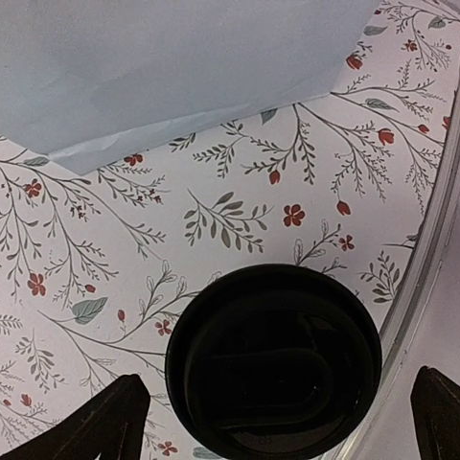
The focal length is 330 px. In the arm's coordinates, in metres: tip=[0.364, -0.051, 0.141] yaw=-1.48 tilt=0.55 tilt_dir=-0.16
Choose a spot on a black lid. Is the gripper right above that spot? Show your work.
Black lid: at (273, 356)
Spot straight below the gripper: (269, 374)
Offset right in the image ≈ 0.002 m
Offset up in the image ≈ 0.007 m
Image right, in the arm's axes = (cos(yaw), sin(yaw)) = (cos(-1.48), sin(-1.48)) = (0.091, -0.996)
Image up, in the arm's axes = (-sin(yaw), cos(yaw)) = (0.996, 0.091)
Move = offset right × image right + offset up × image up = 0.002 × (0.091, -0.996) + 0.007 × (0.996, 0.091) = (0.007, -0.001) m
Target = tip + move = (0.364, -0.051) + (0.007, -0.001) = (0.371, -0.052) m
Length of the move = √(0.007² + (-0.001)²) = 0.007 m
Lined up (within 0.02 m)? 0.007 < 0.02, so yes
